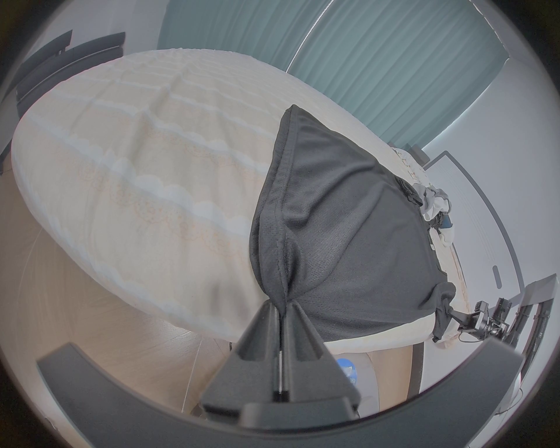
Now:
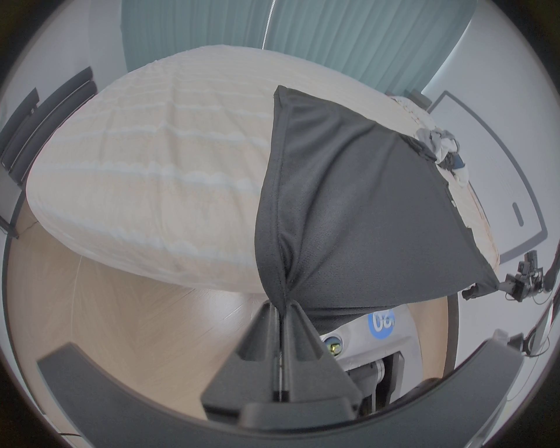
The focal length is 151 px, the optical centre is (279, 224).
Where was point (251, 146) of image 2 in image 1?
[231, 161]
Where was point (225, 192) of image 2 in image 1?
[174, 215]
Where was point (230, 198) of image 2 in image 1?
[178, 224]
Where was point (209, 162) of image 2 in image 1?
[171, 168]
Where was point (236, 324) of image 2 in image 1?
[182, 349]
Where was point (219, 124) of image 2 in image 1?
[204, 127]
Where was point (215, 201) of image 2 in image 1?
[157, 224]
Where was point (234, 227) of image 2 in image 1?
[171, 268]
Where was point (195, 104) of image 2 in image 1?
[191, 98]
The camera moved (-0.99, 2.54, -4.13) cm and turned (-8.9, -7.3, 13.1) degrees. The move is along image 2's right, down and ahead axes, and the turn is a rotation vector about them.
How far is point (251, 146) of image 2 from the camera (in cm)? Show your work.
Match in image 1: (231, 161)
Lens distortion: too large to triangulate
Depth: about 17.8 cm
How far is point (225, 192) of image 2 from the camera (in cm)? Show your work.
Match in image 1: (174, 215)
Lens distortion: too large to triangulate
Depth: about 14.4 cm
